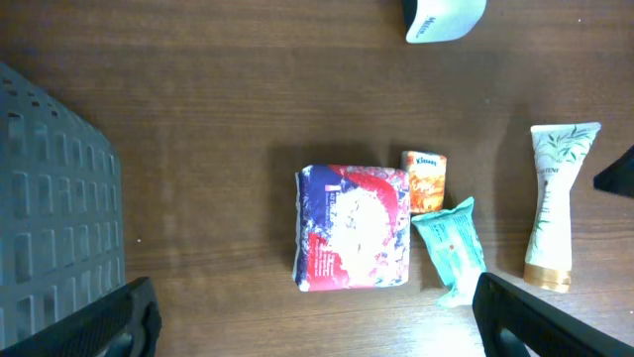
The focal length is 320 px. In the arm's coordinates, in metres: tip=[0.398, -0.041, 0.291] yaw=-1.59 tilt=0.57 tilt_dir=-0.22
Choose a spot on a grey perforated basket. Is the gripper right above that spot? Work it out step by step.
Grey perforated basket: at (62, 264)
Where the gripper would land: (285, 232)
Gap right in the image: about -0.168 m
Gap up in the image: about -0.015 m
Image right, in the arm's axes = (cos(yaw), sin(yaw)) = (cos(-1.59), sin(-1.59)) = (-0.019, -1.000)
Image up, in the arm's axes = (-sin(yaw), cos(yaw)) = (1.000, -0.019)
Move = gap right * image right + gap up * image up = -0.168 * (-0.019, -1.000) + (-0.015) * (1.000, -0.019) = (-0.012, 0.168) m
New position = tip + move = (0.398, -0.041) + (-0.012, 0.168) = (0.386, 0.127) m
Distance to move = sqrt((-0.012)^2 + 0.168^2) = 0.168 m
Lined up (within 0.02 m)? 0.168 >= 0.02, so no
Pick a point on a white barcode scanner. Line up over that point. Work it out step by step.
White barcode scanner: at (441, 20)
Where the gripper would land: (285, 232)
Gap right in the image: about 0.183 m
Gap up in the image: about 0.260 m
Image right, in the arm's axes = (cos(yaw), sin(yaw)) = (cos(-1.59), sin(-1.59)) = (-0.019, -1.000)
Image up, in the arm's axes = (-sin(yaw), cos(yaw)) = (1.000, -0.019)
Move = gap right * image right + gap up * image up = 0.183 * (-0.019, -1.000) + 0.260 * (1.000, -0.019) = (0.257, -0.188) m
New position = tip + move = (0.398, -0.041) + (0.257, -0.188) = (0.655, -0.229) m
Distance to move = sqrt(0.257^2 + (-0.188)^2) = 0.318 m
Already lined up (within 0.02 m)? 0.318 >= 0.02, so no
